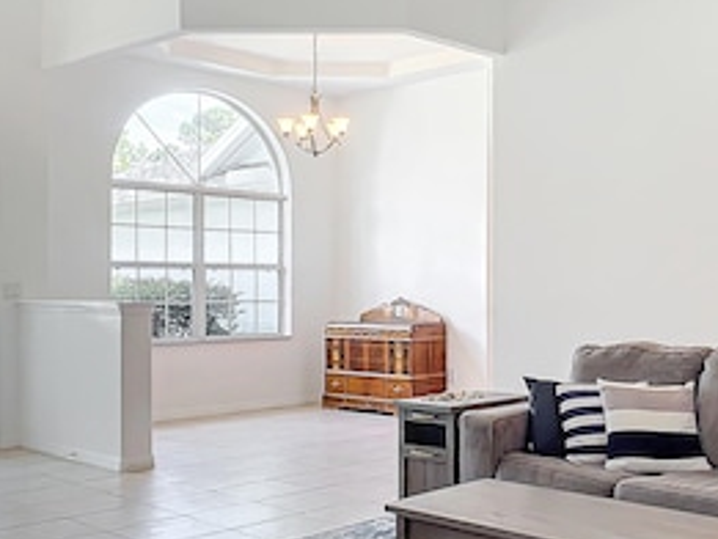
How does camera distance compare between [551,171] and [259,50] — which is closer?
[551,171]

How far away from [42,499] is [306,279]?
4451 mm

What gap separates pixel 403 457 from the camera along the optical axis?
4550mm

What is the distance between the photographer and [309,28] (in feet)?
20.4

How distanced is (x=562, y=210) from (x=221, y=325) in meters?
4.19

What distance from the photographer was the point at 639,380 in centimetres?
420

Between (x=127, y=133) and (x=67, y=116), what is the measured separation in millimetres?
726

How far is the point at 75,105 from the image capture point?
8.06m

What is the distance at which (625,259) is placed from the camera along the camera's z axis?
595 cm

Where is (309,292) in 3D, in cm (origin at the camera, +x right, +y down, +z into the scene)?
(-45, 24, 988)

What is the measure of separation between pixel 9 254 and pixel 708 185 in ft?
16.9

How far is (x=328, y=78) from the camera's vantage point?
31.5ft

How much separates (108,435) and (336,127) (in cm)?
339

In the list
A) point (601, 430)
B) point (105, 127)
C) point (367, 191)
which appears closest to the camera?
point (601, 430)

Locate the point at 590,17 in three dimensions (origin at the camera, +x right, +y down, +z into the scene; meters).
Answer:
(1.55, -1.68, 6.15)

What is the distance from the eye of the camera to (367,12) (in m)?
6.15

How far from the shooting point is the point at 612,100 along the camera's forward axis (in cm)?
603

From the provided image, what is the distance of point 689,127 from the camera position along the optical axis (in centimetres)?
561

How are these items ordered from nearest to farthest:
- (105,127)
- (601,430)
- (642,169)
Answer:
(601,430), (642,169), (105,127)

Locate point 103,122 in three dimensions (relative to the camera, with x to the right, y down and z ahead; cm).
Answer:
(-203, -120, 826)

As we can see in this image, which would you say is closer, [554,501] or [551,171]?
[554,501]

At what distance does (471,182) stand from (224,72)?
97.5 inches

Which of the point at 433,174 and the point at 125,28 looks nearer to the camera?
the point at 125,28
